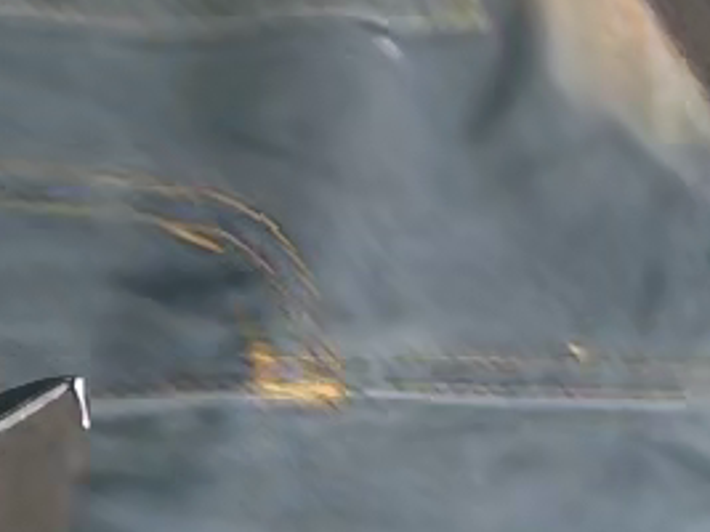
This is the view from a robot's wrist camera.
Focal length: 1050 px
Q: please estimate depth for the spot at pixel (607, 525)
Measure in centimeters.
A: 24.5 centimetres.
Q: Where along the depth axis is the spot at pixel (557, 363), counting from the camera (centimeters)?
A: 25.1 centimetres.
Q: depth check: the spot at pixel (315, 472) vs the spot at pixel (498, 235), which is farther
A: The spot at pixel (498, 235).
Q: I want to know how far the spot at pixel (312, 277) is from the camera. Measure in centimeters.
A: 22.0 centimetres.
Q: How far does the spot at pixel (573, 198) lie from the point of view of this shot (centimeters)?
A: 27.2 centimetres.
